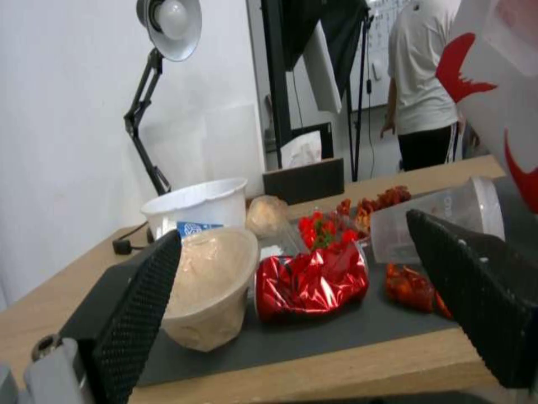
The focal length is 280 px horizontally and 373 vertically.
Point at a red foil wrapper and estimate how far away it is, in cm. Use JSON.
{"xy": [305, 285], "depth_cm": 32.4}
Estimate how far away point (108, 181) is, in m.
0.88
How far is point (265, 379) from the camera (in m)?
0.26
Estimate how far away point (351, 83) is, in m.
2.53
